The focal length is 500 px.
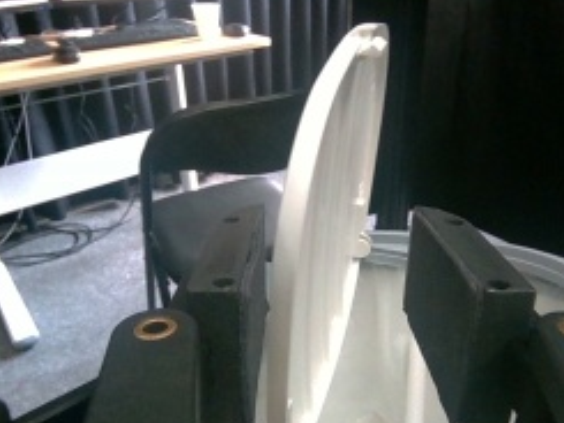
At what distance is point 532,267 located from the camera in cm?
26.9

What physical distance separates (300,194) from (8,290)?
1.72 metres

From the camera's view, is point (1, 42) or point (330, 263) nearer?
point (330, 263)

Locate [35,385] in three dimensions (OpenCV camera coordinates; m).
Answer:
(-0.645, 0.456, 1.297)

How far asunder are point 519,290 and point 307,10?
233.0 cm

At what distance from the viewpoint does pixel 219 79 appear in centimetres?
209.6

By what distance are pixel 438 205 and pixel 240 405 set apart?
5.205 feet

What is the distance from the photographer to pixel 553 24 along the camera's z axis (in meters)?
1.21

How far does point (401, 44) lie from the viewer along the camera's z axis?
1.29 m

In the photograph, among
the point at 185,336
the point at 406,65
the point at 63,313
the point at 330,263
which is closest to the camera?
the point at 185,336

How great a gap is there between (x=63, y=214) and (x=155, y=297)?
1.05m

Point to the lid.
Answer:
[328,242]

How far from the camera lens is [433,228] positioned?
3.71 inches

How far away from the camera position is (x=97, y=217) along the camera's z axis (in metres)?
2.06

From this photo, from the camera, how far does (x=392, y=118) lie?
140.2 cm

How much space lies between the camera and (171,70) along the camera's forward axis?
1749mm

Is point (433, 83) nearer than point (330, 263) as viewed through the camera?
No

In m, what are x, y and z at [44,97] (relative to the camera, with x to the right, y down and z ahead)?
(-0.816, -0.391, 1.752)
